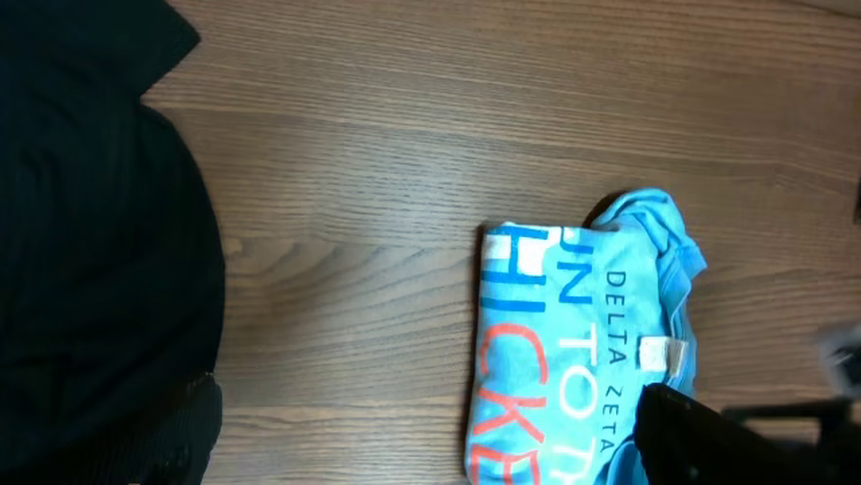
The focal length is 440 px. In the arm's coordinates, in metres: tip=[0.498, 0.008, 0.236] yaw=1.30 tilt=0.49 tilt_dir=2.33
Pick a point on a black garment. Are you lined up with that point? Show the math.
Black garment: at (112, 263)
Spot straight below the gripper: (345, 274)
Error right in the picture ≈ -0.151 m
Error up in the picture ≈ 0.012 m
Picture right, in the arm's axes = (cos(yaw), sin(yaw)) = (cos(1.30), sin(1.30)) = (0.267, 0.964)
Picture up, in the arm's axes = (-sin(yaw), cos(yaw)) = (-0.964, 0.267)
Move = error right × picture right + error up × picture up = -0.151 × (0.267, 0.964) + 0.012 × (-0.964, 0.267) = (-0.052, -0.142) m
Goal = tip + move = (0.498, 0.008) + (-0.052, -0.142) = (0.446, -0.134) m
Length of the move = √((-0.052)² + (-0.142)²) = 0.151 m
Lined up (within 0.02 m)? 0.151 ≥ 0.02, so no
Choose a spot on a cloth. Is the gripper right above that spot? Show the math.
Cloth: at (587, 336)
Spot straight below the gripper: (345, 274)
Error right in the picture ≈ 0.176 m
Error up in the picture ≈ -0.046 m
Picture right, in the arm's axes = (cos(yaw), sin(yaw)) = (cos(1.30), sin(1.30)) = (0.267, 0.964)
Picture up, in the arm's axes = (-sin(yaw), cos(yaw)) = (-0.964, 0.267)
Move = error right × picture right + error up × picture up = 0.176 × (0.267, 0.964) + (-0.046) × (-0.964, 0.267) = (0.091, 0.157) m
Goal = tip + move = (0.498, 0.008) + (0.091, 0.157) = (0.589, 0.165) m
Length of the move = √(0.091² + 0.157²) = 0.181 m
Lined up (within 0.02 m)? 0.181 ≥ 0.02, so no
